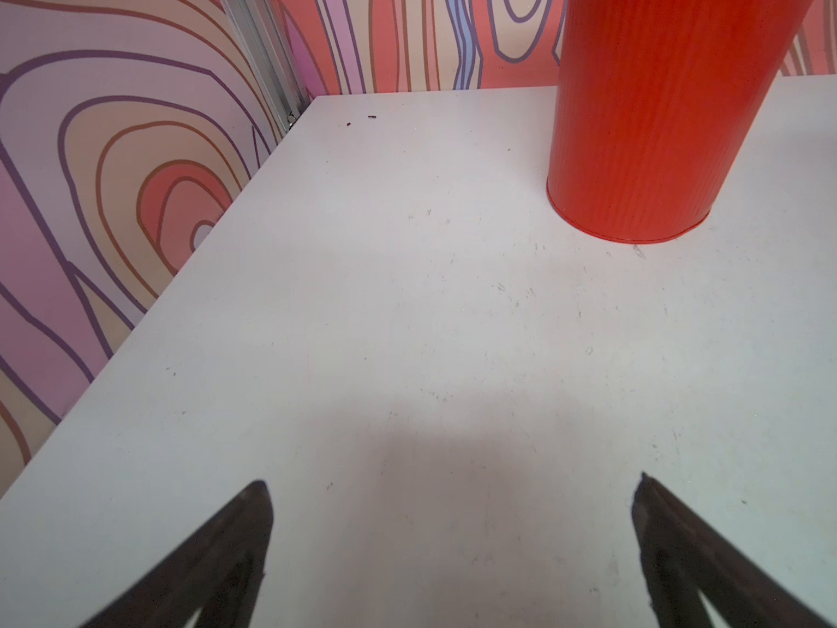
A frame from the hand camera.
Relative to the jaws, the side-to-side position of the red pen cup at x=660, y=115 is 3.9 inches to the right.
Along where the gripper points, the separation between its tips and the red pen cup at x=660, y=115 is 4.9 inches.
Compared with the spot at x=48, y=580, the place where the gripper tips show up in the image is higher.
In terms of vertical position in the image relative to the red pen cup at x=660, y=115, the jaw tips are further down.
